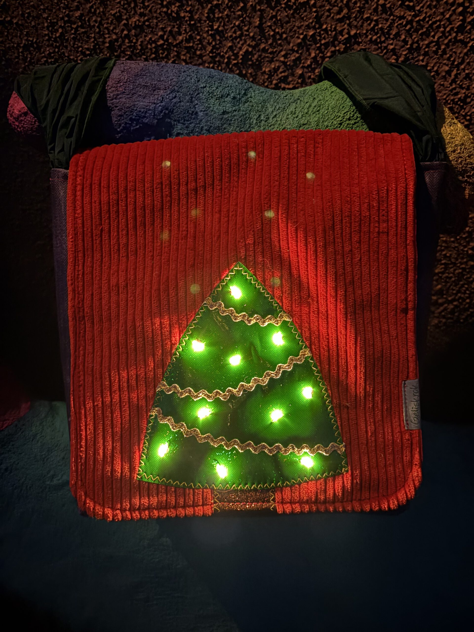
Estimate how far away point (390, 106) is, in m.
0.42
